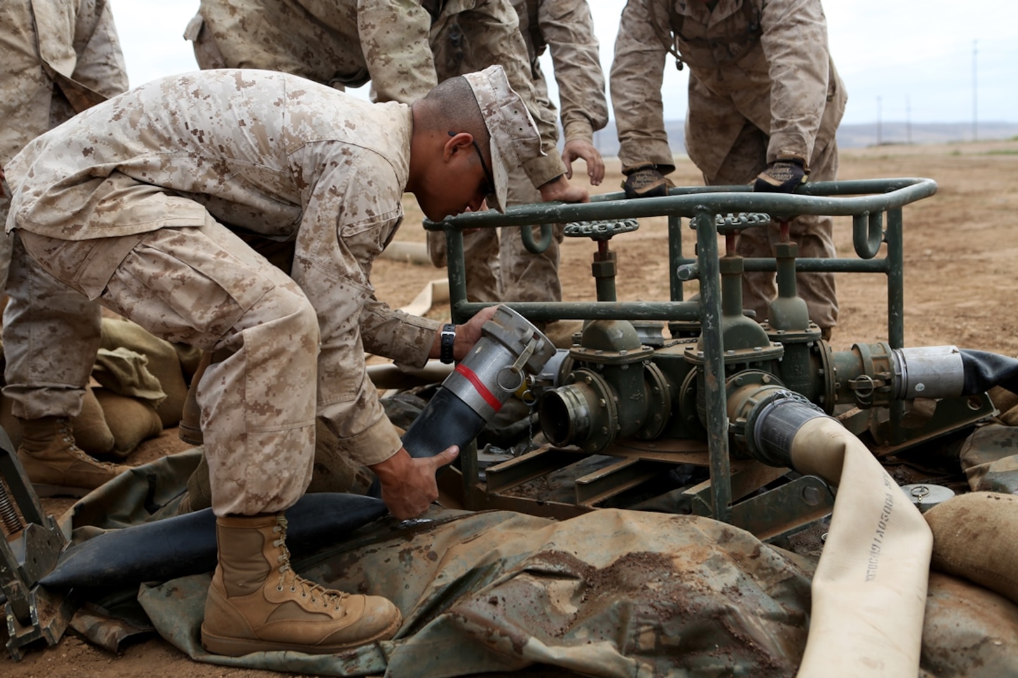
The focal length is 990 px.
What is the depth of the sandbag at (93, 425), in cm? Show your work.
Opposite edges: (86, 389), (110, 451)
True span ≈ 26.2 cm
Apparent span = √((110 - 86)² + (451 - 389)²) = 66 px
Depth = focal length × true span / apparent span = 990 × 26.2 / 66 = 393.0 cm
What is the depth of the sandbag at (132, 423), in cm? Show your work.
Opposite edges: (100, 387), (121, 458)
True span ≈ 30.8 cm
Apparent span = √((121 - 100)² + (458 - 387)²) = 74 px
Depth = focal length × true span / apparent span = 990 × 30.8 / 74 = 412.1 cm
